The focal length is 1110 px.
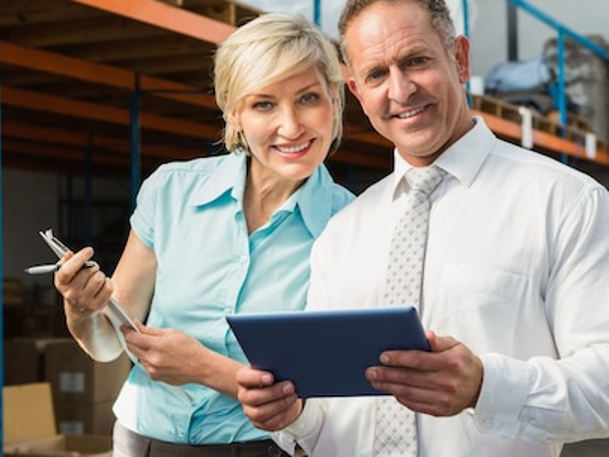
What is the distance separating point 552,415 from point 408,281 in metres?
0.40

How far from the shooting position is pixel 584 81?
14.0m

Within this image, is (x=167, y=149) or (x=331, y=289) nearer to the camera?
(x=331, y=289)

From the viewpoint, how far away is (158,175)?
2634mm

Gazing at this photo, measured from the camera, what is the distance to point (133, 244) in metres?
2.61

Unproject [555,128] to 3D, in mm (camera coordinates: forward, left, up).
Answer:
(12367, -2773, 1105)

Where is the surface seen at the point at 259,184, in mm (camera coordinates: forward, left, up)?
(2570, 104, 103)

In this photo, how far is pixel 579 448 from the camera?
1049cm

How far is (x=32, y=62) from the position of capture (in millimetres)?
6281

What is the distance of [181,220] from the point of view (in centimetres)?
256

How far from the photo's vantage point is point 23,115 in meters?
9.56

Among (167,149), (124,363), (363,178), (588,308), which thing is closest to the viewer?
(588,308)

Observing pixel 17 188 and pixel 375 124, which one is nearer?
pixel 375 124

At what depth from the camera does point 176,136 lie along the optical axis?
11246mm

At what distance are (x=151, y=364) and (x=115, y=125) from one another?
8.11 meters

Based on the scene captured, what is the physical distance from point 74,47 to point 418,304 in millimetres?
4615

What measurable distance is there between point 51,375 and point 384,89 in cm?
522

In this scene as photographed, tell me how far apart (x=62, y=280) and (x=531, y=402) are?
39.5 inches

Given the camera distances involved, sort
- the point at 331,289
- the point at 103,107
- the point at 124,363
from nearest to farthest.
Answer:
the point at 331,289, the point at 124,363, the point at 103,107

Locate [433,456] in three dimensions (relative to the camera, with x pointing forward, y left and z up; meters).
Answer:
(2.02, -0.23, -0.41)

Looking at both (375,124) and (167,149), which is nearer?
(375,124)

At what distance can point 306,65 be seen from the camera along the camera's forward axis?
2353 millimetres

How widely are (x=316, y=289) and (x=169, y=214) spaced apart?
1.56ft
